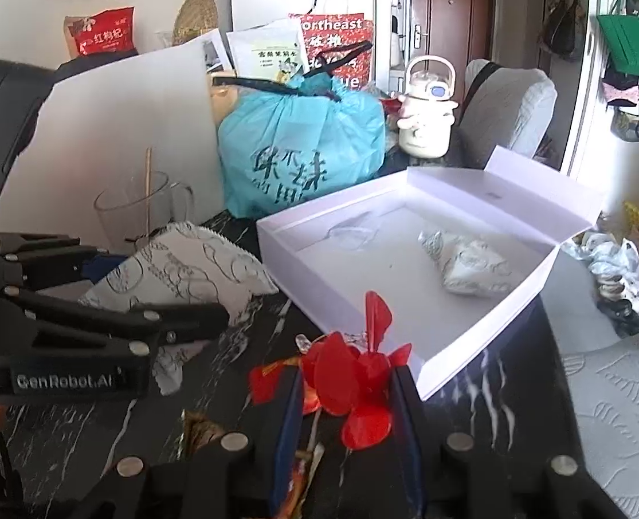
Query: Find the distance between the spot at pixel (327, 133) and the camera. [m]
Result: 0.379m
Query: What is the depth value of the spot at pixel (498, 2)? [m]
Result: 2.600m
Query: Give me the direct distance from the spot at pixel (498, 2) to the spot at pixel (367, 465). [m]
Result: 4.142m
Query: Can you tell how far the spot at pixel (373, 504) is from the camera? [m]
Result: 0.185m
